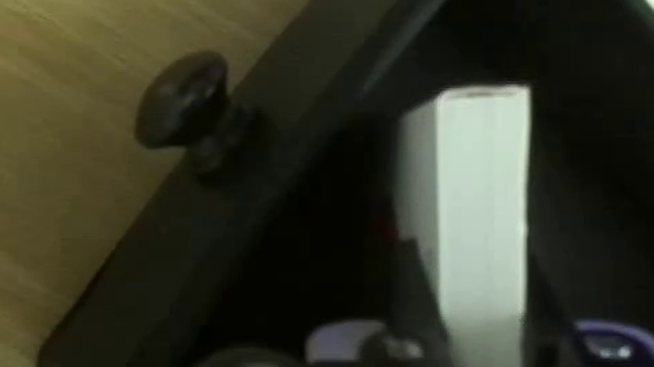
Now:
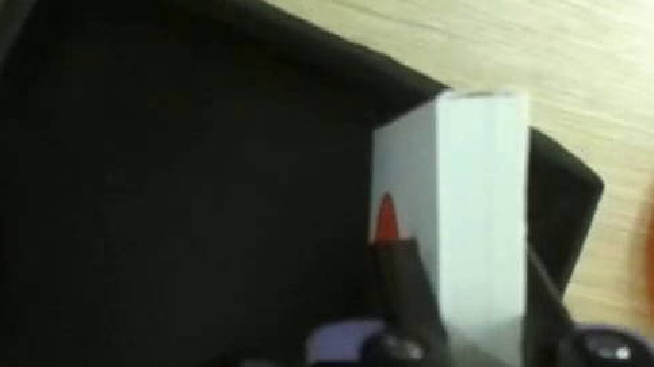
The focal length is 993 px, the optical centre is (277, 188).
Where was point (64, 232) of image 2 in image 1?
[307, 293]
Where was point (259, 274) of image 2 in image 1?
out of view
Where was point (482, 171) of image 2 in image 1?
moved
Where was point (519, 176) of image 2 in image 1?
moved
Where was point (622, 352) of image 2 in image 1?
on the gripper
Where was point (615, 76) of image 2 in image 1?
out of view
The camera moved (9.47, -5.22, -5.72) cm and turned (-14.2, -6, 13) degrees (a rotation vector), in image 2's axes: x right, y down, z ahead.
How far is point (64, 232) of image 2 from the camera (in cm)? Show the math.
In image 1: (307, 293)
Lens distortion: small
Corrected for the turn = (307, 293) rotated by (14.2, 6, -13) degrees = (407, 26)
Shift in x = 407 - 64 = 343 px
Pixels from centre = 407 - 277 = 130 px
Depth = (focal length × move right - pixels from centre × move ahead) / shift = (993 × 9.47 - 130 × (-5.72)) / 343 = (9403.71 - (-743.6)) / 343 = 10147.31 / 343 = 29.6 cm
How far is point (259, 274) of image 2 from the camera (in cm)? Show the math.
In image 1: out of view, so can't triangulate
Depth ≈ 31.9 cm
